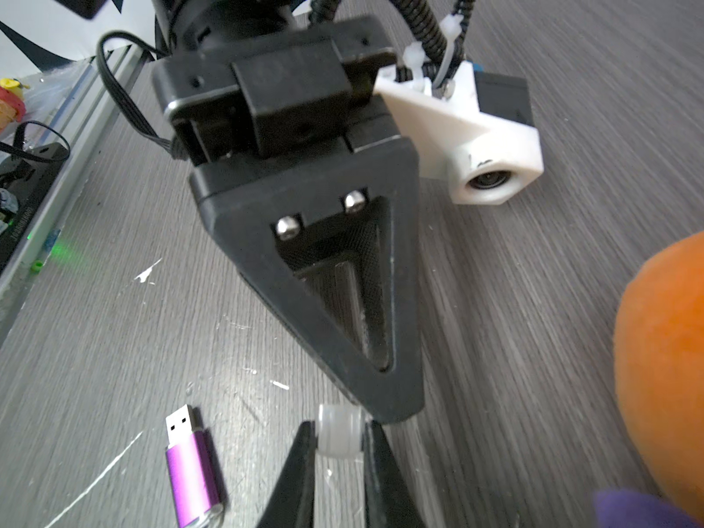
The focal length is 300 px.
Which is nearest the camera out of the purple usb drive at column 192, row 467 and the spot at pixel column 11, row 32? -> For the purple usb drive at column 192, row 467 versus the spot at pixel column 11, row 32, closer to the camera is the purple usb drive at column 192, row 467.
